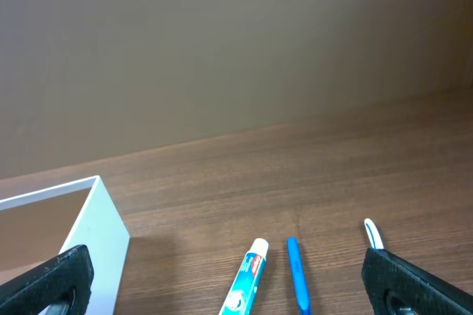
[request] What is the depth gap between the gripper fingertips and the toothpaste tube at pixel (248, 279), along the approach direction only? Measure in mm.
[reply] That'd be 126 millimeters.
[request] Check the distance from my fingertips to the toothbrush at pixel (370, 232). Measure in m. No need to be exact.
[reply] Looks like 0.26 meters.
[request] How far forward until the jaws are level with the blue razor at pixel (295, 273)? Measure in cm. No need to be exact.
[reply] About 13 centimeters along the axis.
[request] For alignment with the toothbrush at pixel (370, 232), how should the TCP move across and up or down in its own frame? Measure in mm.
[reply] Shift 146 millimeters right and 129 millimeters down.
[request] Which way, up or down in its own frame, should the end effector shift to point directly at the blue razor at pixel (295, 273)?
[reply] It's down in the gripper's frame.
